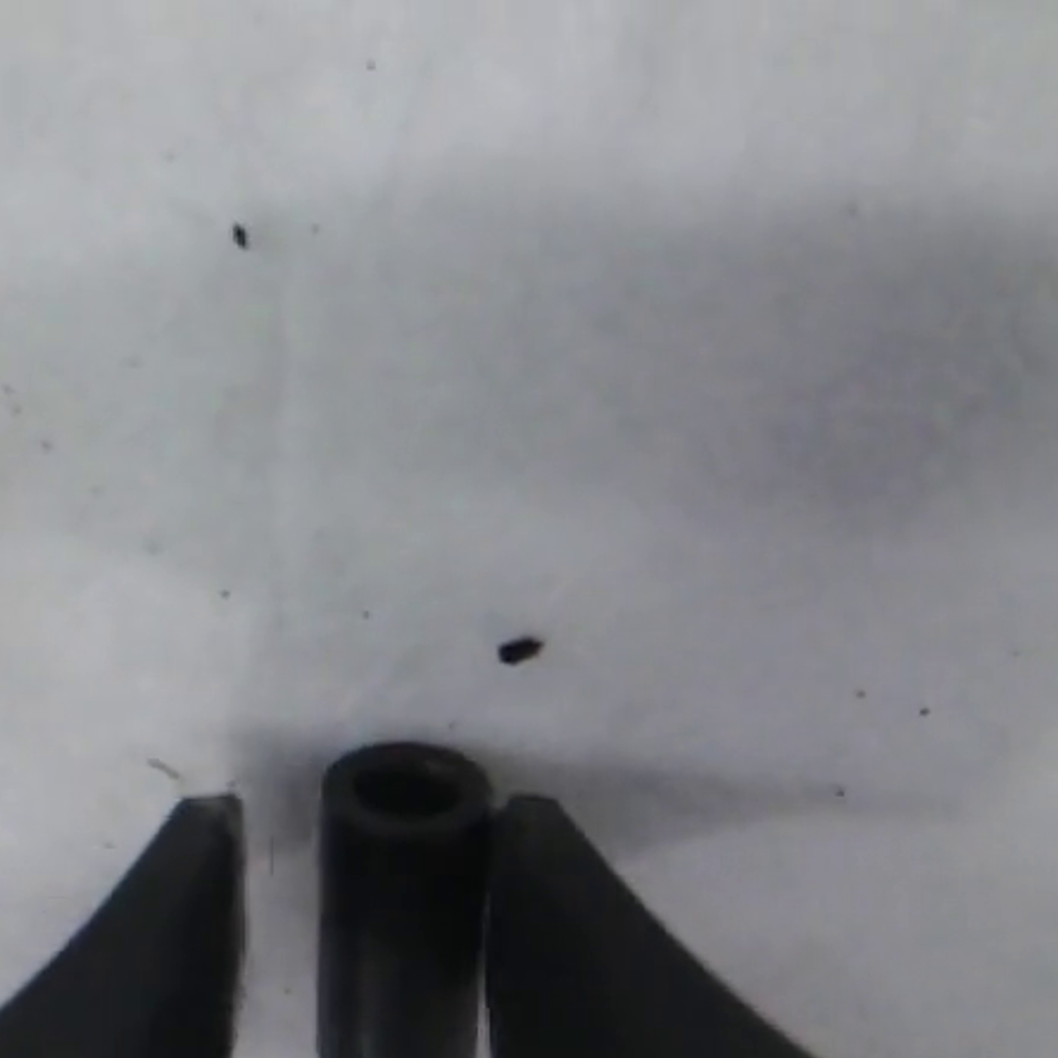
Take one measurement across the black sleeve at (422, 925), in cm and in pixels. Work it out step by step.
Real span ≈ 1.5 cm
Edge pixels: (320, 924), (481, 927)
Apparent span = sqrt((481 - 320)^2 + (927 - 924)^2) = 161 px
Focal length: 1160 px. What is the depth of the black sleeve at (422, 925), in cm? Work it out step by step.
Depth = focal length * real span / apparent span = 1160 * 1.5 / 161 = 10.8 cm
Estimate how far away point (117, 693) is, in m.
0.129
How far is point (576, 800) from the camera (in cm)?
13.1
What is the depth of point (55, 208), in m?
0.110
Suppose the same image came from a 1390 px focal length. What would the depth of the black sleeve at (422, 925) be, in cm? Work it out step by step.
Depth = focal length * real span / apparent span = 1390 * 1.5 / 161 = 13.0 cm
